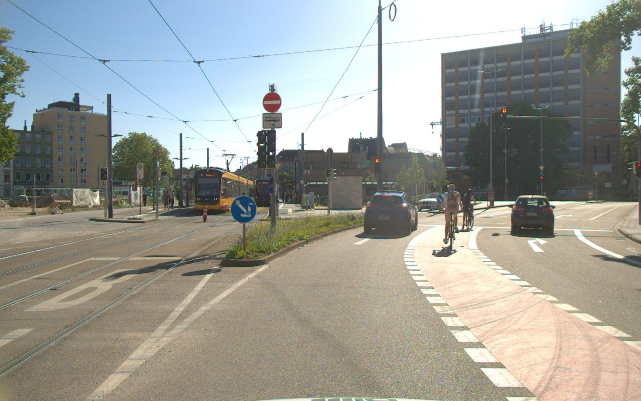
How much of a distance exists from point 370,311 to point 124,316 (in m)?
3.18

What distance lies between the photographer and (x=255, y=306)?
748 cm

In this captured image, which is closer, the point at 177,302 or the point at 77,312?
the point at 77,312

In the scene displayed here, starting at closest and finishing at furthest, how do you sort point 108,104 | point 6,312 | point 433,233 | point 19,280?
point 6,312
point 19,280
point 433,233
point 108,104

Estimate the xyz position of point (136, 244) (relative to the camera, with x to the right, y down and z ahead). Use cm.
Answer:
(-587, 139, 1668)

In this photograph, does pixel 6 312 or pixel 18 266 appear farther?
pixel 18 266

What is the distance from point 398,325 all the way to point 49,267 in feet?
27.3

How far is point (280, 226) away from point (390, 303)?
11.3 m

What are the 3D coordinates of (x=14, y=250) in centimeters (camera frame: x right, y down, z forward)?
(-888, 145, 1538)

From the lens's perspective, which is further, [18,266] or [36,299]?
[18,266]

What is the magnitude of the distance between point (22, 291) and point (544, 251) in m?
12.7

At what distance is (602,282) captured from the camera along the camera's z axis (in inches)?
390

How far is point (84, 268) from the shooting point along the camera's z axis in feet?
37.0

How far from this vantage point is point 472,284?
948cm

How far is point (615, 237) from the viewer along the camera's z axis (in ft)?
66.9

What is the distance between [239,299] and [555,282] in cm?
585

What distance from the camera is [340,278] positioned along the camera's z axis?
32.3 feet

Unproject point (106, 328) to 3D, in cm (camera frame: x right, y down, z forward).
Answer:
(-252, 144, 620)

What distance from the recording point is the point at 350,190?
158 feet

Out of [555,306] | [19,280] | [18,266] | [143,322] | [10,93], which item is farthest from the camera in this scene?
[10,93]

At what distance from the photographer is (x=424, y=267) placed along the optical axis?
11468mm

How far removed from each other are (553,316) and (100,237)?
54.0 feet

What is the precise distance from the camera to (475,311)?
7391 millimetres
